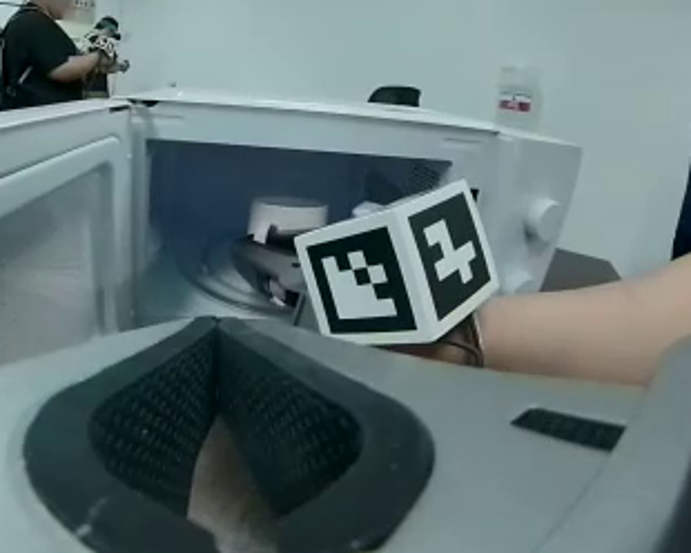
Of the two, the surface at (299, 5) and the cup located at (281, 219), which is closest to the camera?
The cup located at (281, 219).
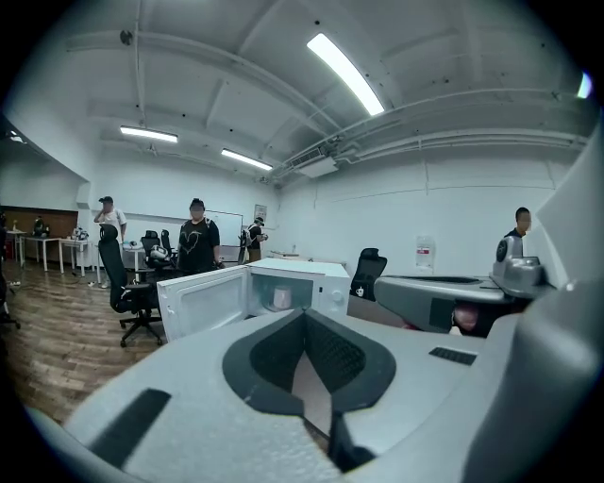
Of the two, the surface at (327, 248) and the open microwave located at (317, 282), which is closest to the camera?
The open microwave located at (317, 282).
